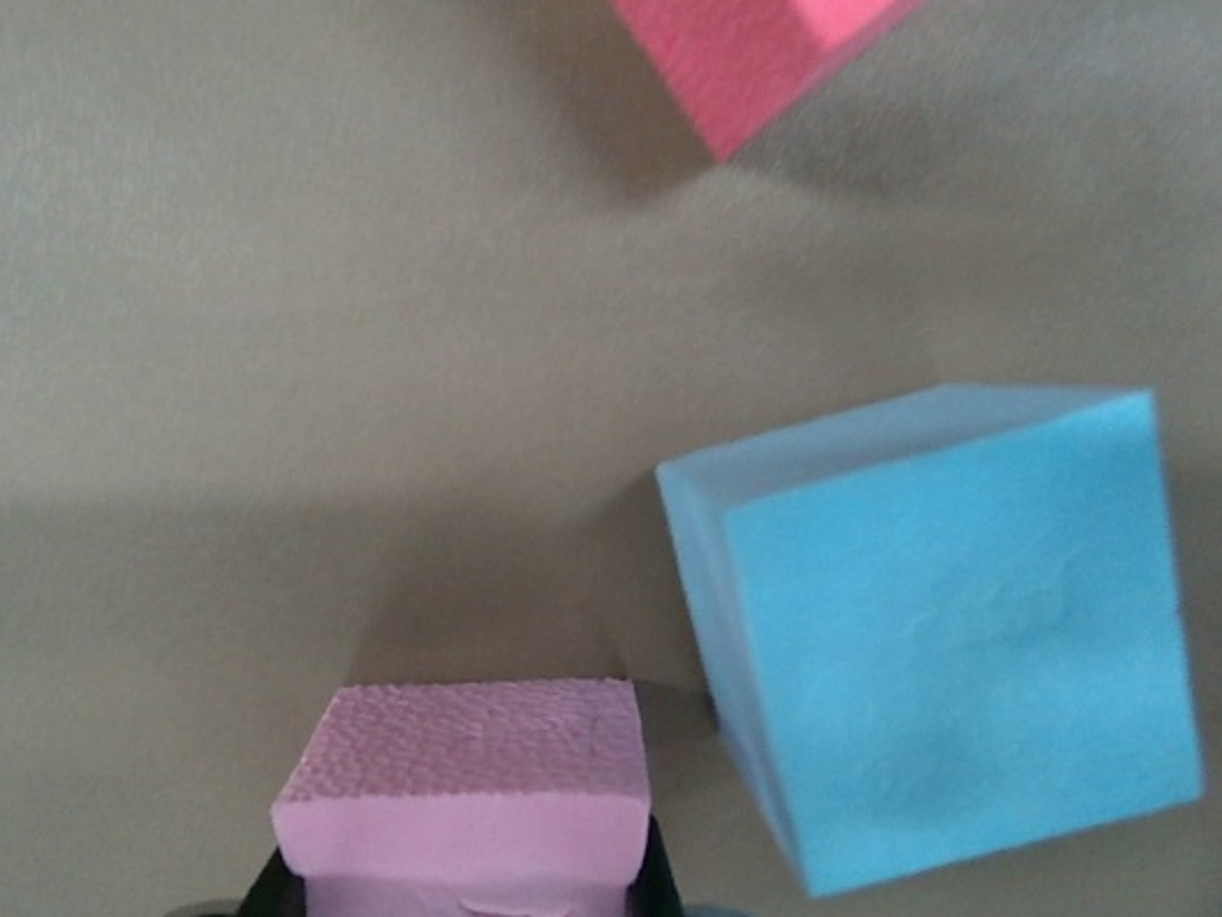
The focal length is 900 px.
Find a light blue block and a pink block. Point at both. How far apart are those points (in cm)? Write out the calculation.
Light blue block: at (931, 577), depth ≈ 11.7 cm
Pink block: at (464, 823), depth ≈ 13.2 cm
Offset across the image ≈ 7.2 cm
Depth offset = 13.2 − 11.7 = 1.5 cm
Distance = √(offset across the image² + depth offset²) = √(7.2² + 1.5²) = 7.4 cm
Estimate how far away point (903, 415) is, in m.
0.15
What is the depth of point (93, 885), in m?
0.19
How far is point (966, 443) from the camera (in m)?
0.12
